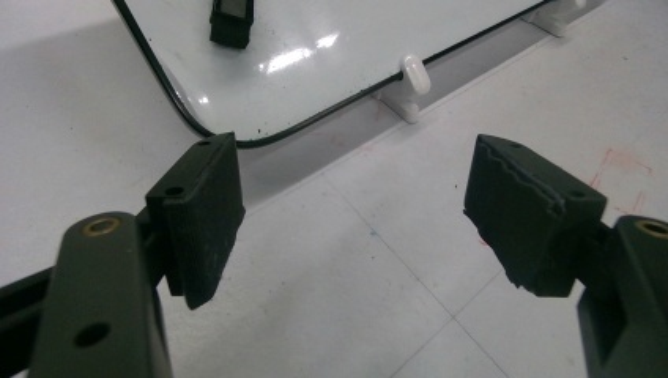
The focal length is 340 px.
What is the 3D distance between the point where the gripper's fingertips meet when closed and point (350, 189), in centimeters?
7.0

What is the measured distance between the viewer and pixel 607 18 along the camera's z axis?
0.970 ft

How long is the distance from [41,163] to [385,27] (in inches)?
7.57

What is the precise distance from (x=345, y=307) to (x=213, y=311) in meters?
0.054

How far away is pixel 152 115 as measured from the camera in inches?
7.84

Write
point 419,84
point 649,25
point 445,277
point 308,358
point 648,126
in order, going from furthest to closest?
point 649,25 > point 648,126 > point 419,84 > point 445,277 > point 308,358

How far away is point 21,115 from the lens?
19.2cm

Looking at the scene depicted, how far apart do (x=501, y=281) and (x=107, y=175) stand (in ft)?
0.652

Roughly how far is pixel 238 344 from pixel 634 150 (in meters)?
0.248

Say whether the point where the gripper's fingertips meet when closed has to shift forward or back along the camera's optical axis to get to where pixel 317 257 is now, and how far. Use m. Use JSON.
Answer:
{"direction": "forward", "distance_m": 0.048}

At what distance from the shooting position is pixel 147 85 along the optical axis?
0.213 meters

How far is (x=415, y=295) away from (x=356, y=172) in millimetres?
70

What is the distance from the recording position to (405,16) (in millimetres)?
186

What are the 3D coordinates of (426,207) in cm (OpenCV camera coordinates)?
(4.7, 0.9, 17.5)

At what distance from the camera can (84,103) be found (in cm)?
20.1

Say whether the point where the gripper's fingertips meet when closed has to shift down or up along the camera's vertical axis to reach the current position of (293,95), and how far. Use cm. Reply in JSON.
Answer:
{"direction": "up", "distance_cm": 3.9}

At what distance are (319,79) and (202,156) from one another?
0.088 metres

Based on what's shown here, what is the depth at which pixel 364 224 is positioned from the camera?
16.6cm

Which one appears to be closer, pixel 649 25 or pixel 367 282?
pixel 367 282

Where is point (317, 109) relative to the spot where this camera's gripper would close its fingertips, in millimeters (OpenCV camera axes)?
(-13, -33, 55)

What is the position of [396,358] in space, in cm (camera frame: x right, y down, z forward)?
(2.4, 6.6, 13.3)

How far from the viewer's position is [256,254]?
154 mm

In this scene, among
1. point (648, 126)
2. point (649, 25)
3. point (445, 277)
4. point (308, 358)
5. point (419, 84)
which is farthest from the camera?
point (649, 25)

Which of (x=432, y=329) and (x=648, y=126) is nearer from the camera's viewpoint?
(x=432, y=329)

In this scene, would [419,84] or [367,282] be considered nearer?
[367,282]

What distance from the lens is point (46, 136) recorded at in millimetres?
185

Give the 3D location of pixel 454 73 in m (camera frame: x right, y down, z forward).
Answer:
(0.084, -0.081, 0.239)
